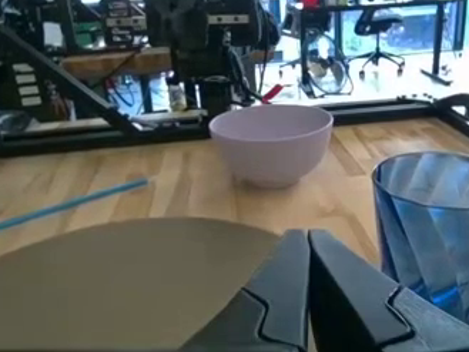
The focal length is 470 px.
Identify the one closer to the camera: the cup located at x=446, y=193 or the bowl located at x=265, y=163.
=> The cup.
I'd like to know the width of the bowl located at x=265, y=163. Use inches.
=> Approx. 4.9 inches.
